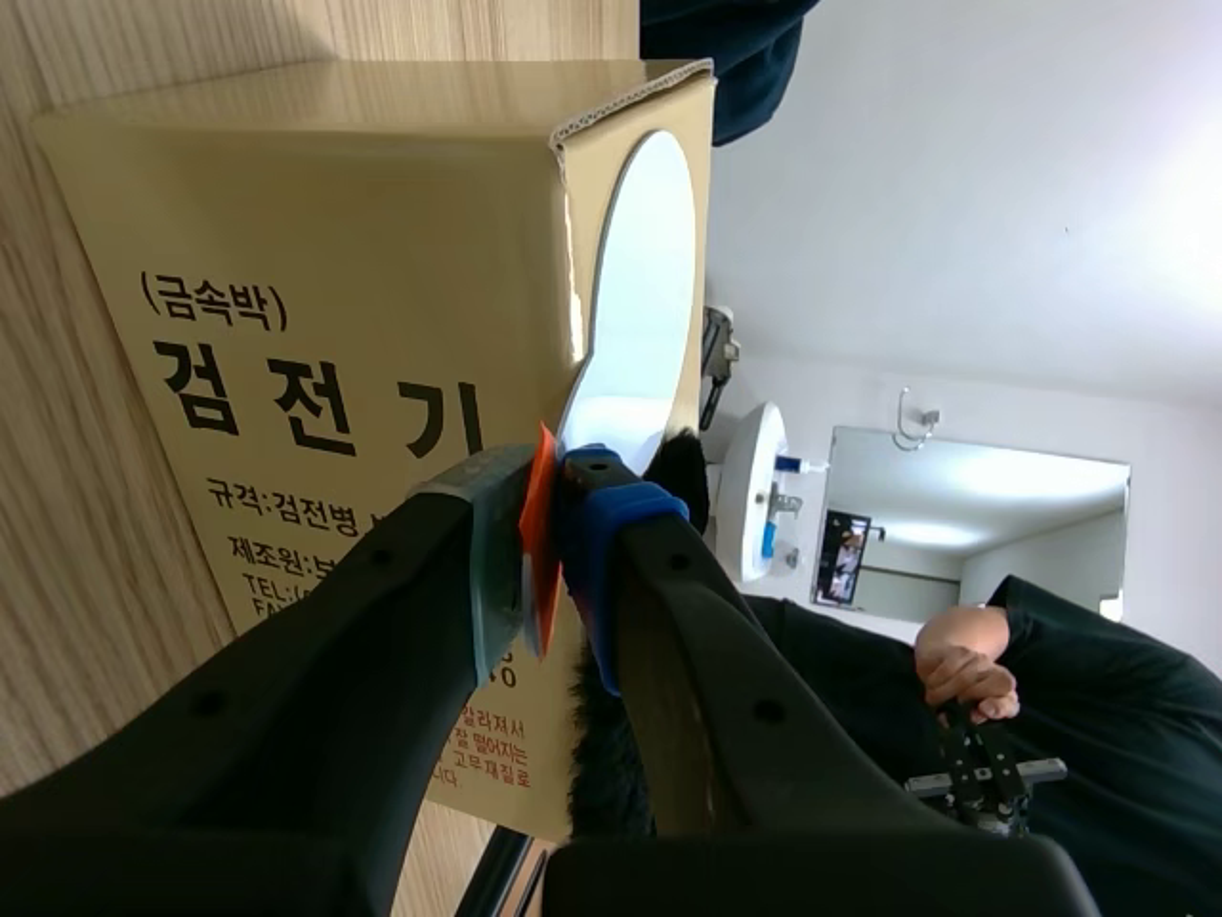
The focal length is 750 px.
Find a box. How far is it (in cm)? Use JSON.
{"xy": [340, 249], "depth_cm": 12.2}
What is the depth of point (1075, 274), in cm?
170.8
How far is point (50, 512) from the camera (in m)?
0.149
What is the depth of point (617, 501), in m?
0.103
